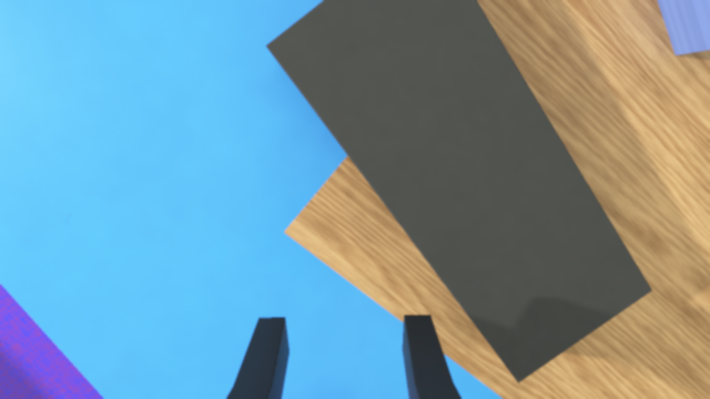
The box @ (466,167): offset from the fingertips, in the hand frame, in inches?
Right: 2.1 inches, up: 1.8 inches, forward: 2.0 inches.
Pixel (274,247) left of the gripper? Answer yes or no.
Yes.
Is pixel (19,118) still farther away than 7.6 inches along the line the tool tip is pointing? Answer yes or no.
No.
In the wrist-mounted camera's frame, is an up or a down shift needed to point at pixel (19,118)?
Up.
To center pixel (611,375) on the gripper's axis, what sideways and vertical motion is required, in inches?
Right: 6.4 inches, down: 3.8 inches.
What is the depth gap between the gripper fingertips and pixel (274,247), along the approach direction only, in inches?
2.8 inches.
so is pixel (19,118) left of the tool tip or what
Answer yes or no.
Yes.
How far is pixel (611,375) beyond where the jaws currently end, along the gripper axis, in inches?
2.4 inches.
